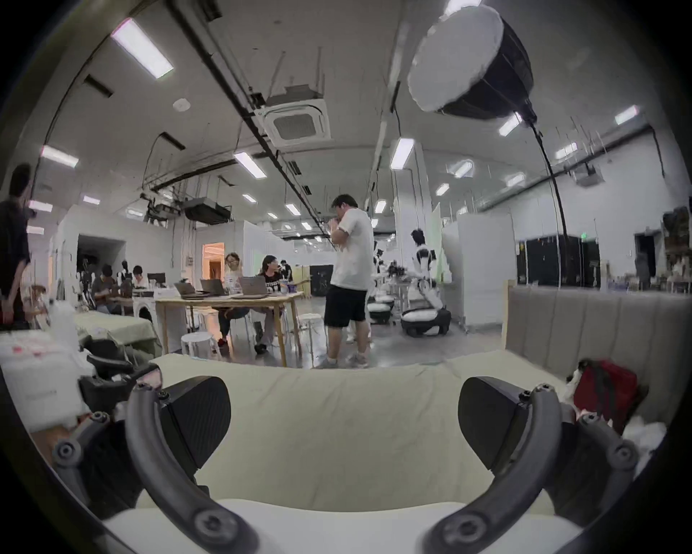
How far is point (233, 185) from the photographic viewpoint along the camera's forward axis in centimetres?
688.7

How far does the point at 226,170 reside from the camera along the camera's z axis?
5.822 meters

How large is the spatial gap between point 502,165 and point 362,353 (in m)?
8.113

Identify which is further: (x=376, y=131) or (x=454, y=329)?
(x=376, y=131)

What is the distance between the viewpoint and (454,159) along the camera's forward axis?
570.2 centimetres

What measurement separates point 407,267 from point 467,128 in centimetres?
484.7

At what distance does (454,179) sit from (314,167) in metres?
5.130

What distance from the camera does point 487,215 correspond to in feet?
8.335

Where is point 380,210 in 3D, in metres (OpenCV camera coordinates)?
(1.222, -2.405, 7.055)

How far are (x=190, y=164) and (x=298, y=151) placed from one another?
3498 mm

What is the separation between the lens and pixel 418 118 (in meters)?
4.046

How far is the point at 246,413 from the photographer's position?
53.0 cm

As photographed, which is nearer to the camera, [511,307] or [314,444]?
[314,444]

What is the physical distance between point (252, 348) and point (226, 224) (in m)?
5.743

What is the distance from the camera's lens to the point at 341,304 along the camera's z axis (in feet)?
5.707

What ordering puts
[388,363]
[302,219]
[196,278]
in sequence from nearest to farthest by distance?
[388,363] → [196,278] → [302,219]

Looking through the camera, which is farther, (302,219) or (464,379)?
(302,219)

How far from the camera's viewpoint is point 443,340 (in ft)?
7.901

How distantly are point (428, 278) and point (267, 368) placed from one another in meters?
2.469

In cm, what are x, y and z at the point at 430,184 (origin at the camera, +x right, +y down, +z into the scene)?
(308.7, -339.7, 664.7)

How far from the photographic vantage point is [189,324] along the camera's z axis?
7.746 ft

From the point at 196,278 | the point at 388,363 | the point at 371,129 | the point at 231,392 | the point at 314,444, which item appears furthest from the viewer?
the point at 196,278

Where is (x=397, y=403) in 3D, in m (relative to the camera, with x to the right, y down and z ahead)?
(0.173, 0.425, 0.597)
